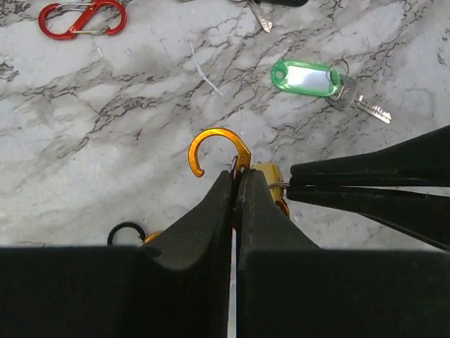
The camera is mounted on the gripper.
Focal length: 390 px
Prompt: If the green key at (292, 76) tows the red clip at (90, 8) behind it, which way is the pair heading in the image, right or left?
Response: Right.

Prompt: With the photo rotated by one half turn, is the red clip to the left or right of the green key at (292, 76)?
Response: Right.

